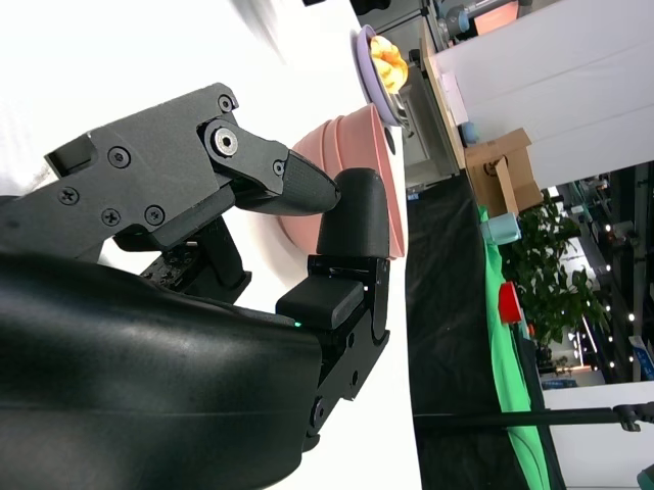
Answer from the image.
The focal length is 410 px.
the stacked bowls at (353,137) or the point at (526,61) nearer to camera stacked bowls at (353,137)
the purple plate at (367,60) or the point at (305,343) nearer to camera point at (305,343)
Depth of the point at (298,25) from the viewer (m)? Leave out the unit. 0.453
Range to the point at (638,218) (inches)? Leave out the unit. 167.9
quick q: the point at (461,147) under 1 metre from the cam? No
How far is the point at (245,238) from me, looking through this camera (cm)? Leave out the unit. 26.1
